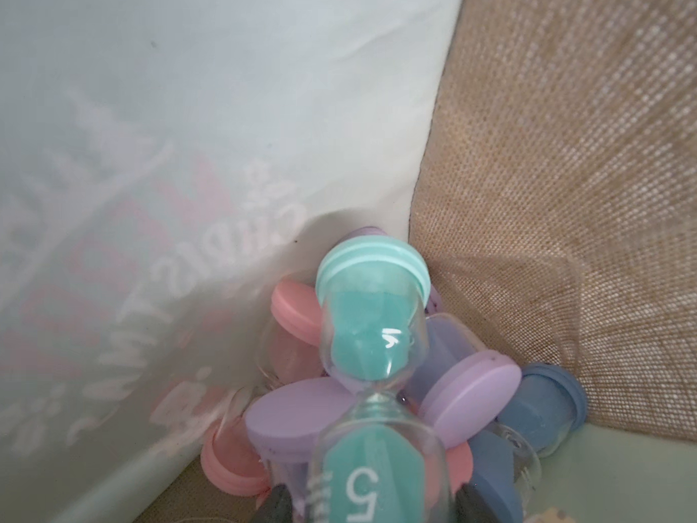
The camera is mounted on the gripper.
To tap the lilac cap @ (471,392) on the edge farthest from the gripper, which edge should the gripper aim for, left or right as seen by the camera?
right
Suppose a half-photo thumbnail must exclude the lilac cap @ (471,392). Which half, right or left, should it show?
left
